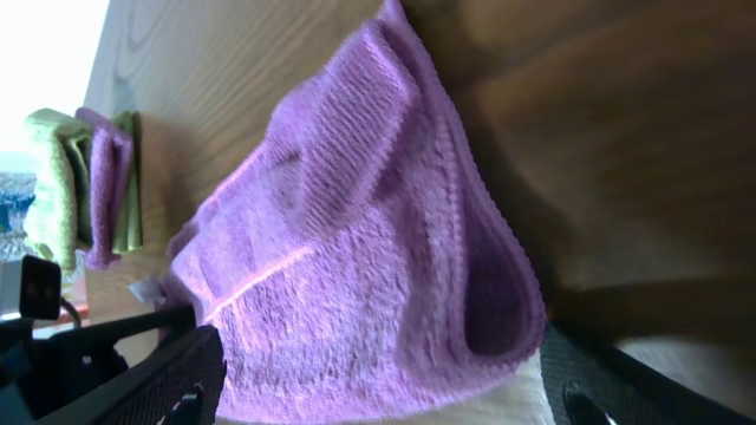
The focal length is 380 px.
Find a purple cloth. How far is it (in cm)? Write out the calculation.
Position in the image: (109, 159)
Edge pixels: (103, 117), (112, 260)
Apparent size = √((112 − 103)² + (260 − 117)²) = 143 px
Real size ≈ 14.9 cm
Distance = focal length × real size / apparent size = 380 × 14.9 / 143 = 39.6 cm
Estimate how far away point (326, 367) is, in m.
0.14
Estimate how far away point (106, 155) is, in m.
0.37
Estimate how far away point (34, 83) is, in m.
0.64
